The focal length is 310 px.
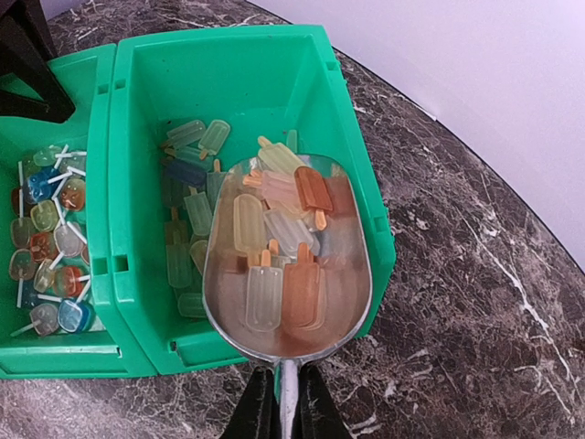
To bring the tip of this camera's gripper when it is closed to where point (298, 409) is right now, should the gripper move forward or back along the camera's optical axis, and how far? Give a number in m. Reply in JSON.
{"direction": "back", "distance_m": 0.026}

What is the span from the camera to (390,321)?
0.247m

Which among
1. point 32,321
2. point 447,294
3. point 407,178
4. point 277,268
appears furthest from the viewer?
point 407,178

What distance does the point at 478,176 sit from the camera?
0.353 m

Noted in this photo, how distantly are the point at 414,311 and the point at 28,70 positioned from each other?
1.079 feet

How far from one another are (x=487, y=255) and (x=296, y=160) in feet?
0.900

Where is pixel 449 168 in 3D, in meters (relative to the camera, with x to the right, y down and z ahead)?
(0.203, -0.063, 0.345)

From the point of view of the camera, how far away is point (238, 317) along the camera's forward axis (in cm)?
9.8

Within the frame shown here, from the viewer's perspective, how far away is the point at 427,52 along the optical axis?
14.02 inches

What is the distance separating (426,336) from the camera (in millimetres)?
246

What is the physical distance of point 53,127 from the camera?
171mm

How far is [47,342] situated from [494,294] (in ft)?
1.277

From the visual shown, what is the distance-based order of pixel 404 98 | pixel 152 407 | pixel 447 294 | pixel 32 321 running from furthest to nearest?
1. pixel 404 98
2. pixel 447 294
3. pixel 152 407
4. pixel 32 321

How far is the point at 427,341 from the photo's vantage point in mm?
244

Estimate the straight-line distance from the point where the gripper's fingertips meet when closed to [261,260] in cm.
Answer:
4.7

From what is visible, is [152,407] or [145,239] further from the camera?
[152,407]

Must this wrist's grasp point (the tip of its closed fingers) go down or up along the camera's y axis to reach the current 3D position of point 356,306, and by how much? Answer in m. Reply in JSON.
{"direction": "up", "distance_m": 0.024}

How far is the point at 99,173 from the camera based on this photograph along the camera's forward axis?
0.397 feet

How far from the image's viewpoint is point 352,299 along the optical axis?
0.329 ft

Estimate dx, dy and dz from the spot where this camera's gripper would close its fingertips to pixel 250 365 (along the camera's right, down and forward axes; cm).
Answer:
(-2.5, 5.5, 11.9)

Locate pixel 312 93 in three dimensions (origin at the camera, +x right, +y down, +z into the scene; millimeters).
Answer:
(17, -77, 180)

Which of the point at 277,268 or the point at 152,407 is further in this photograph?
the point at 152,407

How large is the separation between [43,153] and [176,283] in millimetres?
142

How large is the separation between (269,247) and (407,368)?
18.8cm

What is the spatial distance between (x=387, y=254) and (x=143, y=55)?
16.4 cm

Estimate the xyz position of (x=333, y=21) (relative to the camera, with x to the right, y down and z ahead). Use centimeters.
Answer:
(7.6, -30.6, 41.3)
